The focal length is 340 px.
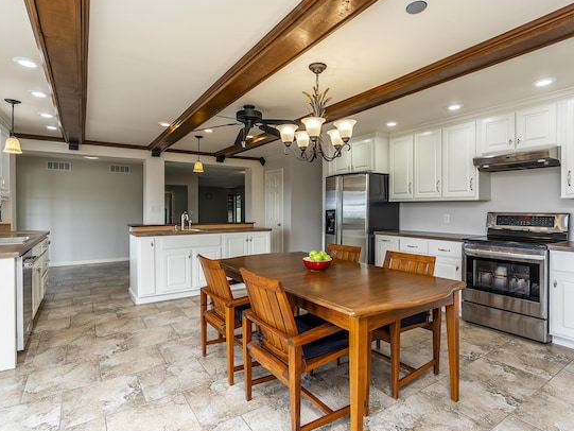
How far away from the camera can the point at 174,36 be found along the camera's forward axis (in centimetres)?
232

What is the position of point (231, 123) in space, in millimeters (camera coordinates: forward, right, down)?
(4628, -758, -1264)

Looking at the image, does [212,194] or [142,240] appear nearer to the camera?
[142,240]

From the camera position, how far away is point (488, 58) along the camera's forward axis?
94.6 inches

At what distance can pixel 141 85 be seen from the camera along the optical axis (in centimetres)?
325

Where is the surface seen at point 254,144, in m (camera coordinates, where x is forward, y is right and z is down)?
(5.66, -0.55, -1.19)

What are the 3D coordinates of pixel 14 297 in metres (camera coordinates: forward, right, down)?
(2.64, -2.11, 0.64)

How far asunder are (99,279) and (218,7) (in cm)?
530

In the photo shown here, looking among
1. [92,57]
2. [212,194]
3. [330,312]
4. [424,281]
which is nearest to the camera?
[330,312]

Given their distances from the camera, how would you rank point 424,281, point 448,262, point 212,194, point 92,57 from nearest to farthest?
point 424,281 < point 92,57 < point 448,262 < point 212,194

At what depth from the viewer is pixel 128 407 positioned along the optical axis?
84.0 inches

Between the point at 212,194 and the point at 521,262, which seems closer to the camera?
the point at 521,262

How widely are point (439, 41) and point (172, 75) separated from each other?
219 cm

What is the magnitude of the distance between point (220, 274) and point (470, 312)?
282cm

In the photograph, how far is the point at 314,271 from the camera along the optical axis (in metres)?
2.52

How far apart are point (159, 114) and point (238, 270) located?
2.61 m

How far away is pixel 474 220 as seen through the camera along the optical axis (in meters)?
4.22

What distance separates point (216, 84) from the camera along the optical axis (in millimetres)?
3121

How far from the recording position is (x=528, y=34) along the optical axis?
6.91ft

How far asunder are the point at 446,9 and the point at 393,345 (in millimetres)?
2072

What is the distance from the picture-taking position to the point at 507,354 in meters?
2.87

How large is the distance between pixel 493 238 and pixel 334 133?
7.86ft

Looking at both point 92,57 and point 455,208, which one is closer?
point 92,57
